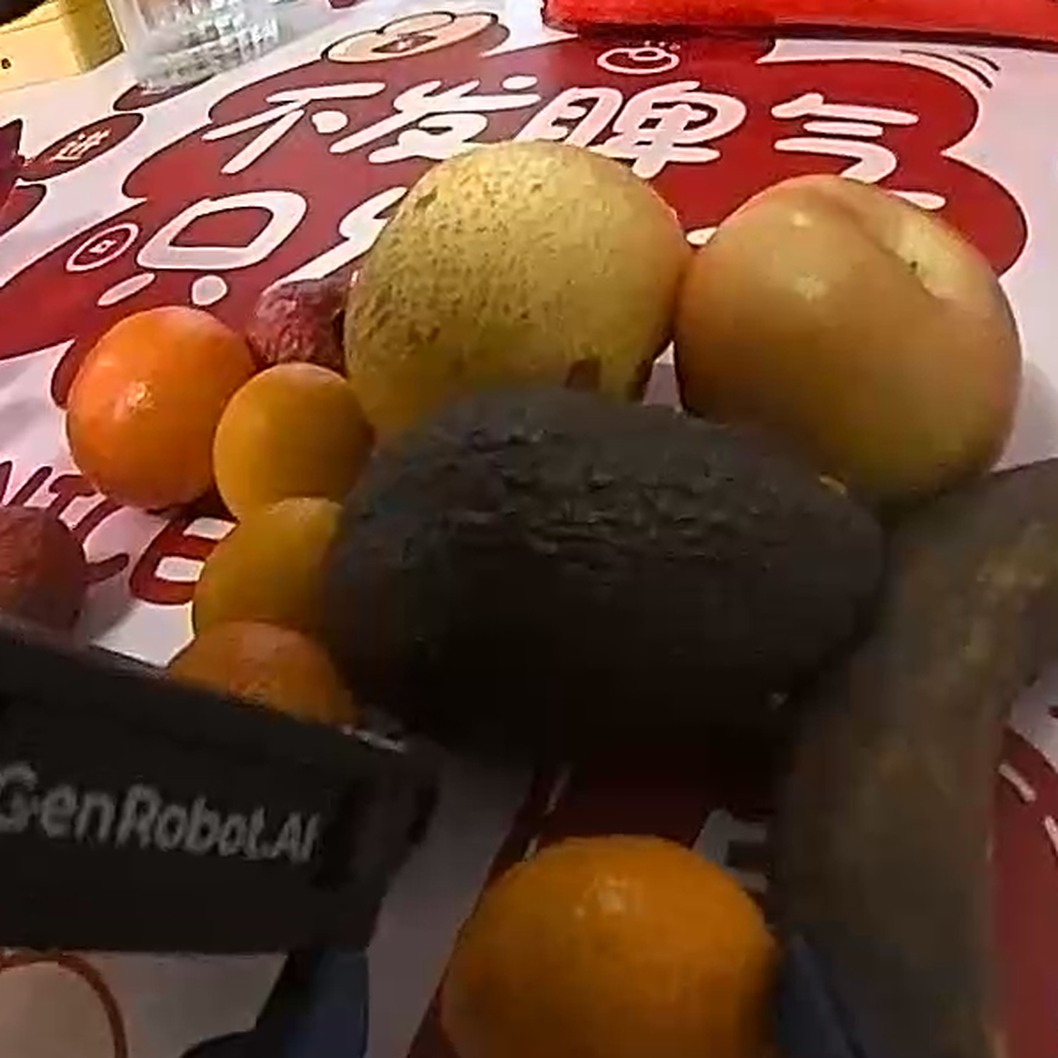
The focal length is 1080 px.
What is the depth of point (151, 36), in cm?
42.9
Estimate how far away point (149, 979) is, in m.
0.162
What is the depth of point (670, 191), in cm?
30.0
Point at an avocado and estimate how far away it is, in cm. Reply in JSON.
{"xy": [551, 569], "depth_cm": 14.3}
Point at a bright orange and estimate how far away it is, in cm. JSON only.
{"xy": [612, 975], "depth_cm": 11.5}
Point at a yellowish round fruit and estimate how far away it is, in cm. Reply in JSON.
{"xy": [523, 265], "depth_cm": 17.2}
